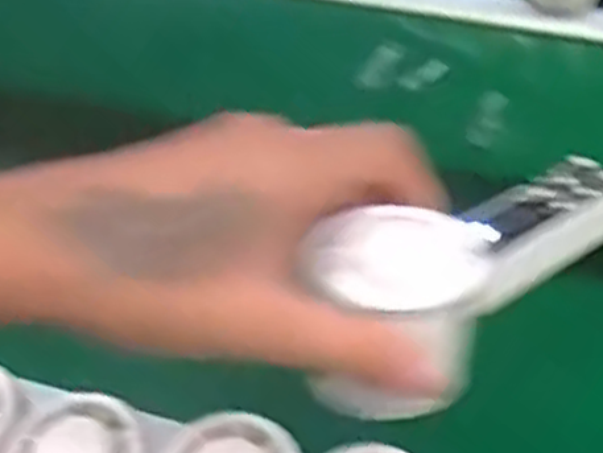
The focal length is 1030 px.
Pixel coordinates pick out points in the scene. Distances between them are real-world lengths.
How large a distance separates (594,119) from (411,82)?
0.487ft

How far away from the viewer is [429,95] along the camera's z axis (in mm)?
708

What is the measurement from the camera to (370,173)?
0.352 m

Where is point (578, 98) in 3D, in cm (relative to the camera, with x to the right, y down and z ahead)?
(20.5, -9.5, 75.1)

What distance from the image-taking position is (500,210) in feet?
1.344

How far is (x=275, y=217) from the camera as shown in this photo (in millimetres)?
330

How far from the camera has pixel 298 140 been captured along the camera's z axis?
326 millimetres

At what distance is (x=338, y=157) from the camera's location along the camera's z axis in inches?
13.33

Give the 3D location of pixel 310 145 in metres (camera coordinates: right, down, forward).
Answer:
(0.003, -0.025, 0.329)

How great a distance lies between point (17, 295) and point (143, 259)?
0.118 ft

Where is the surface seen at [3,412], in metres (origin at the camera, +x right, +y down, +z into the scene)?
(-0.123, 0.079, 0.449)

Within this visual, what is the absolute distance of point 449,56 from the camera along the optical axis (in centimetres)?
74.3

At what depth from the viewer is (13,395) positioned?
1.493 feet

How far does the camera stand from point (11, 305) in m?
0.310

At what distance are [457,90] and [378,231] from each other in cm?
38.0

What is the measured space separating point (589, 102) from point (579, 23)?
0.058 metres
